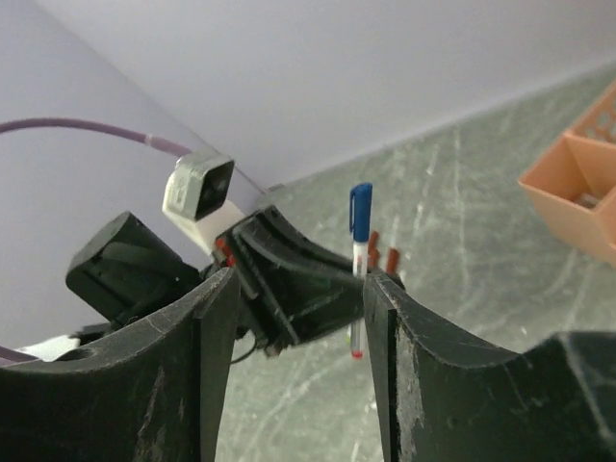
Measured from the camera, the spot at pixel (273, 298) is 30 centimeters away.
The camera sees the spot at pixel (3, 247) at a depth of 70 centimeters.
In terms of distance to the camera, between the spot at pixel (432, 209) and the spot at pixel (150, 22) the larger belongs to the spot at pixel (150, 22).
